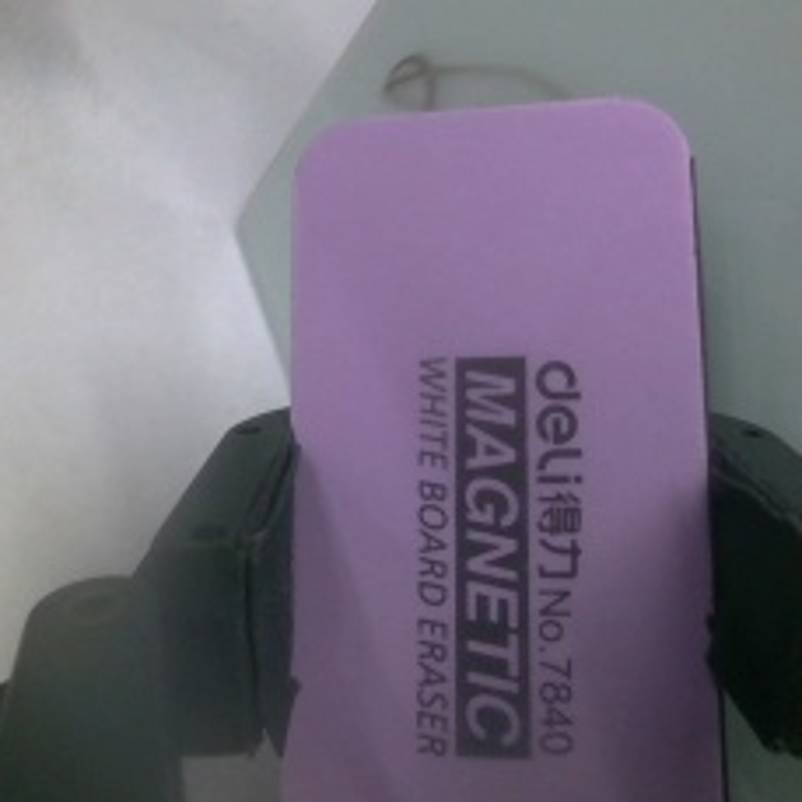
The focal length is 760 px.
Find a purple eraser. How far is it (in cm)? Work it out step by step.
Pixel: (502, 719)
Edges: (299, 471), (705, 471)
Apparent size = 705 - 299 = 406 px
True size ~ 4.4 cm
Distance from the camera = focal length * true size / apparent size = 760 * 4.4 / 406 = 8.2 cm
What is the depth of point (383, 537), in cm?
8.3
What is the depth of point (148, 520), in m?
0.15
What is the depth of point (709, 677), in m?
0.08
